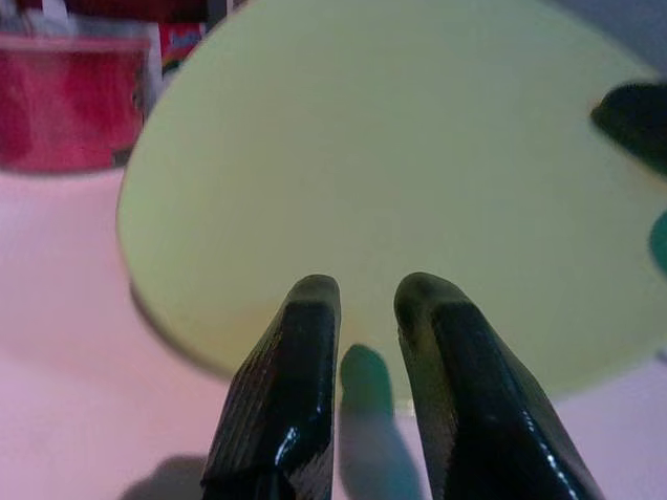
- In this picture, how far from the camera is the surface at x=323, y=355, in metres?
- about 0.067 metres
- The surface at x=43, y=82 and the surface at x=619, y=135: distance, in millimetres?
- about 328 millimetres
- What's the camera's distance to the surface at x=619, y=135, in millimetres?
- about 165 millimetres
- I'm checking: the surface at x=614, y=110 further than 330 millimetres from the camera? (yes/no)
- no
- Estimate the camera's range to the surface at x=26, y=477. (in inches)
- about 4.3 inches
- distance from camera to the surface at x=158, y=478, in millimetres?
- about 114 millimetres
